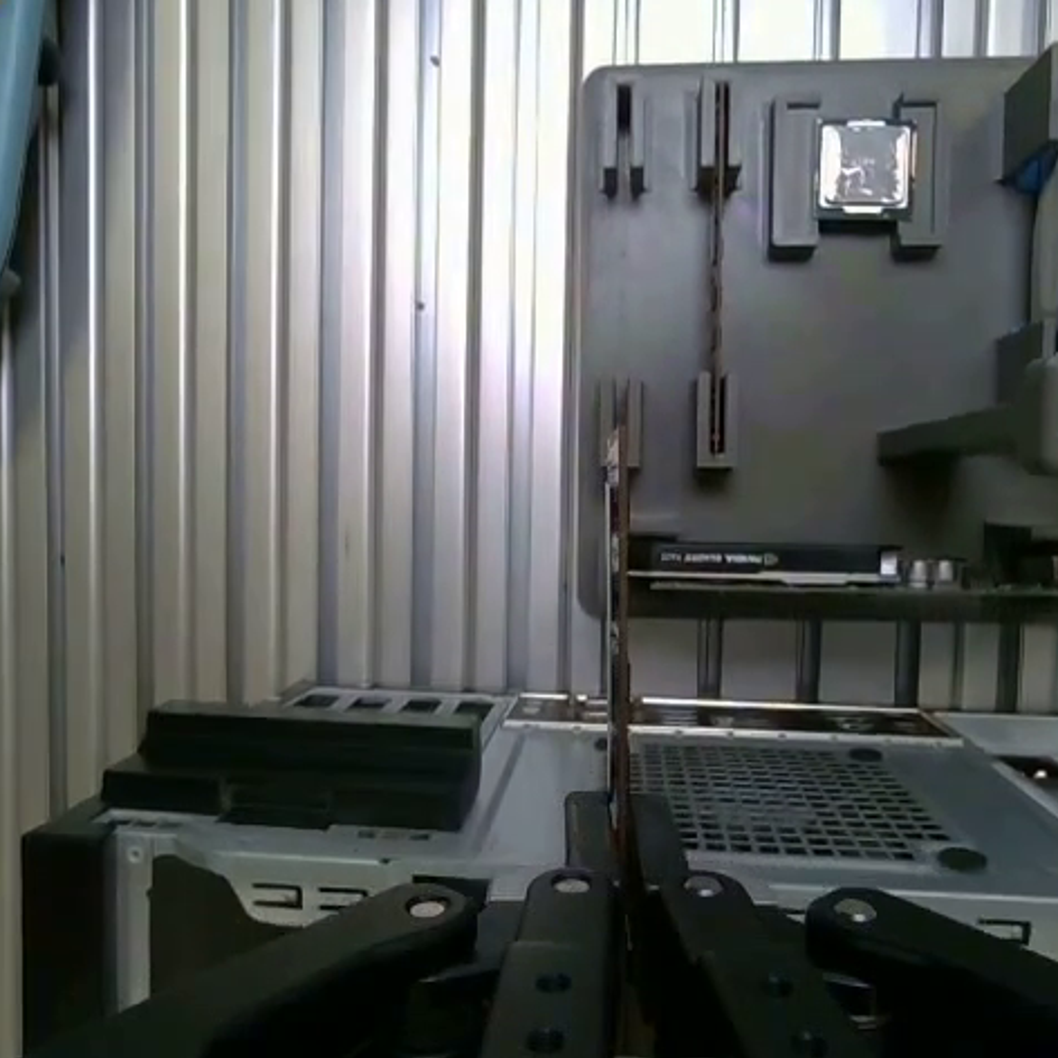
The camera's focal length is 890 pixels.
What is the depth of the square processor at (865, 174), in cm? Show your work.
Real size: about 3.6 cm
Edges: (865, 119), (865, 218)
Size in the image = 218 - 119 = 99 px
Distance = focal length * real size / size in the image = 890 * 3.6 / 99 = 32.4 cm
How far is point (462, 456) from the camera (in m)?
0.357
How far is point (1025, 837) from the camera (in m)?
0.218
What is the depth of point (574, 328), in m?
0.352
